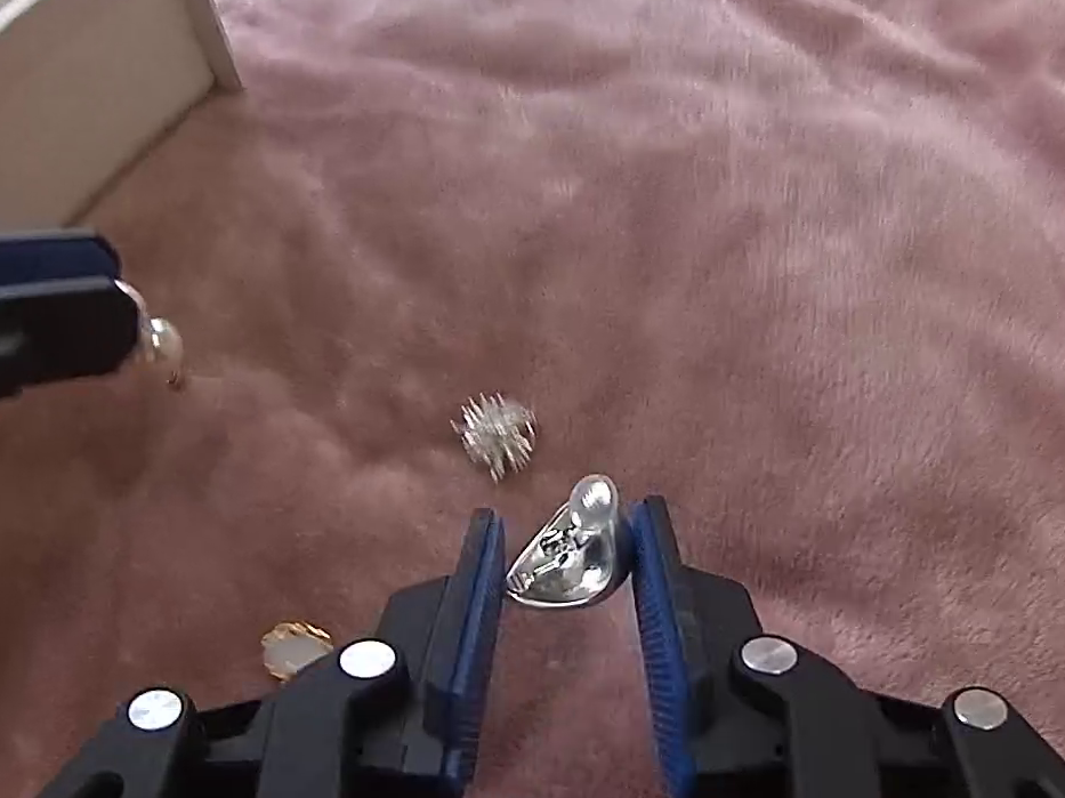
How far off is the silver shell charm at (580,556) from whoever took this picture? Answer in centimetres. Return JSON.
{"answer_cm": 11.6}
distance camera the pink bedspread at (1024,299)
Answer in centimetres. Return JSON.
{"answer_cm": 16.7}
What width must the gripper clear to close on the silver shell charm at (580,556)? Answer in centimetres. Return JSON.
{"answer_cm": 2.3}
